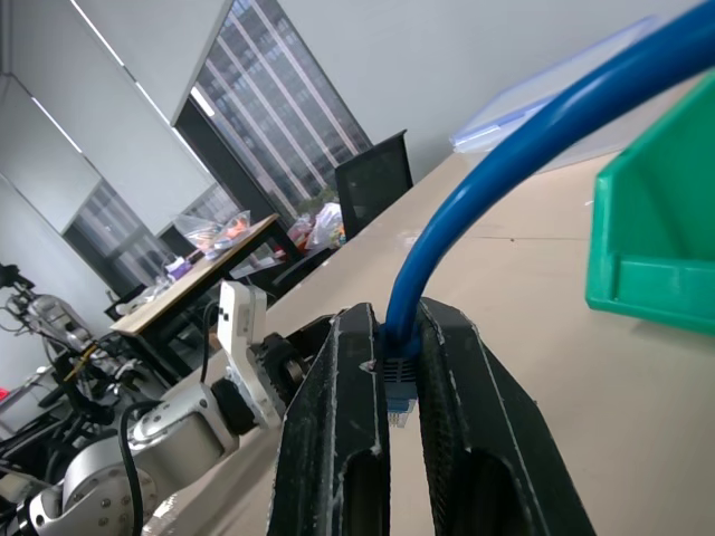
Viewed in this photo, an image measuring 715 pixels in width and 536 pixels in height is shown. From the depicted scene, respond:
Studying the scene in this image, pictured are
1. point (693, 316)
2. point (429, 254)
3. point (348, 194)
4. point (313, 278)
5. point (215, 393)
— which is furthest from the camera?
point (348, 194)

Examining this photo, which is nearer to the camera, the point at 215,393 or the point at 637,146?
the point at 637,146

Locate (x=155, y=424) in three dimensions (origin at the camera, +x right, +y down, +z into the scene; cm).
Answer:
(-13.7, 10.9, 30.3)

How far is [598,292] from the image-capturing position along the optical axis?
20.3 centimetres

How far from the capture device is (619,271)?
0.648ft

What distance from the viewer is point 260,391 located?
0.296 m

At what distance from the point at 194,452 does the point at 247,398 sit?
0.054m

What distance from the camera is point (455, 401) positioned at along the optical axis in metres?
0.063

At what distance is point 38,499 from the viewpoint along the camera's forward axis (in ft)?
0.913

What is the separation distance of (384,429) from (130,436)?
305 mm

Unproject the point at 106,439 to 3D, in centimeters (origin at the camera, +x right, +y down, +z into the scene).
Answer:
(-17.2, 12.0, 30.4)

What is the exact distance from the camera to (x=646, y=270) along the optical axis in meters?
0.185

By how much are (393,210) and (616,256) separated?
20.21 inches

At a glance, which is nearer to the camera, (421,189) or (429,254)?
(429,254)

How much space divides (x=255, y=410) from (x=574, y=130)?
0.288 m

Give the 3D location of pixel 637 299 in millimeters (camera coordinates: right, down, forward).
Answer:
(124, 14, 191)

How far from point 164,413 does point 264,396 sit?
0.254ft

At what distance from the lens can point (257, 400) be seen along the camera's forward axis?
29.4 centimetres

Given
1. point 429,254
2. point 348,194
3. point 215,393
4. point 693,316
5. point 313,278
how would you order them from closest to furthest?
point 429,254 < point 693,316 < point 215,393 < point 313,278 < point 348,194

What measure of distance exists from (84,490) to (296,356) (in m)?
0.154

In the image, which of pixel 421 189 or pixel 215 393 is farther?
pixel 421 189

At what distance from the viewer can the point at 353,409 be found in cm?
6.2

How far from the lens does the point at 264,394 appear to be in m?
0.297
